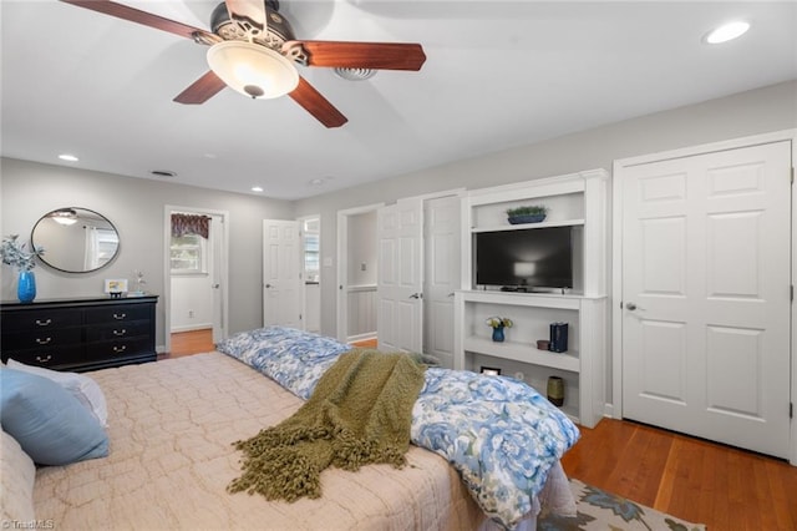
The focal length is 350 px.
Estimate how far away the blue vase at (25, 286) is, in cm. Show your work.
Edges: (26, 269), (26, 303)
Actual size: about 34.3 cm
Size in the image = 303 - 269 = 34 px
Depth = focal length * actual size / size in the image = 350 * 34.3 / 34 = 353.1 cm
